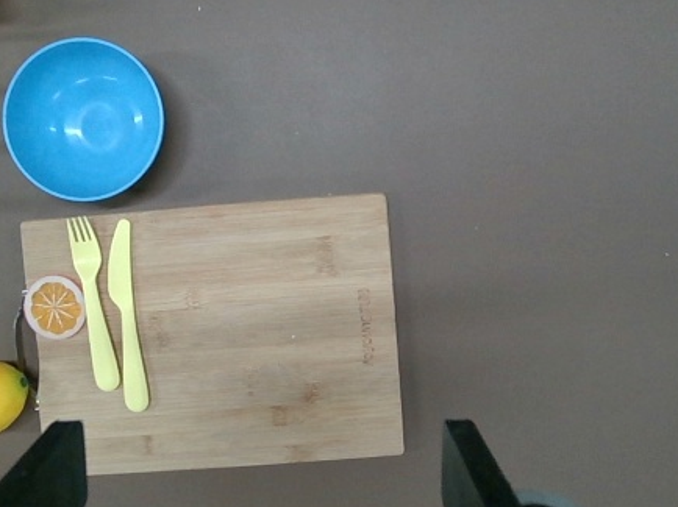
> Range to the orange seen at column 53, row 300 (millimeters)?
540
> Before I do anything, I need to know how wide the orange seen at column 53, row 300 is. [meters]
0.056
